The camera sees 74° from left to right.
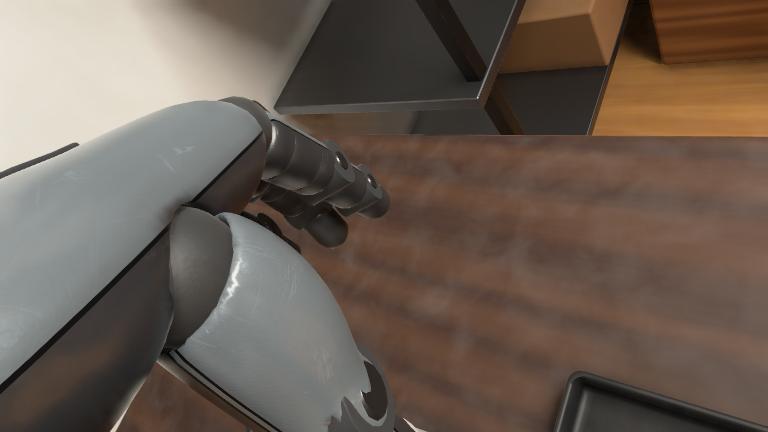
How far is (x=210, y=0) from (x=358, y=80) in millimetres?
327

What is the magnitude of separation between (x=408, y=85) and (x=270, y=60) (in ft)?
1.225

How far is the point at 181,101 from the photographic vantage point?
0.973 meters

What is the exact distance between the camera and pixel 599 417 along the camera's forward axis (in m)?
0.377

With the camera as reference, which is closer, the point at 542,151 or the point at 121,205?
the point at 121,205

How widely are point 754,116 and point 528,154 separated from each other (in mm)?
980

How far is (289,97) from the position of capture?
1.115 meters

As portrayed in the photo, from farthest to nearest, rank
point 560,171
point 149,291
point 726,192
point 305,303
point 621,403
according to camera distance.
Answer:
point 560,171 → point 726,192 → point 621,403 → point 305,303 → point 149,291

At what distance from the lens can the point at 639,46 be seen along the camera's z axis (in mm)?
1455

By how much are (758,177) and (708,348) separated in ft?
0.475

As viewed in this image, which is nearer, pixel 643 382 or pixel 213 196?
pixel 213 196

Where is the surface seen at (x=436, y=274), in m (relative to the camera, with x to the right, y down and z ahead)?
(0.054, 0.060, 0.524)

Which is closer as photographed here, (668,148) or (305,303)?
(305,303)

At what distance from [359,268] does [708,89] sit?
1.156 meters

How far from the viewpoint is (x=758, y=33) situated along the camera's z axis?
3.884ft

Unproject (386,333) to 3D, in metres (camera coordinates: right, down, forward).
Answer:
(0.003, 0.120, 0.522)

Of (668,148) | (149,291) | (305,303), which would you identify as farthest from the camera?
(668,148)

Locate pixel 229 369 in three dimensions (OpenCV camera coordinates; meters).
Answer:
(-0.026, 0.026, 0.086)

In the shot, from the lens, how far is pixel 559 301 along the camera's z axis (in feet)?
1.446

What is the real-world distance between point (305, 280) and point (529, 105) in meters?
1.318

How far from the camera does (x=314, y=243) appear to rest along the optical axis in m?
0.648

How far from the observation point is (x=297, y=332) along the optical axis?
9.0 centimetres

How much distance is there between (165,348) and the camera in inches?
3.54
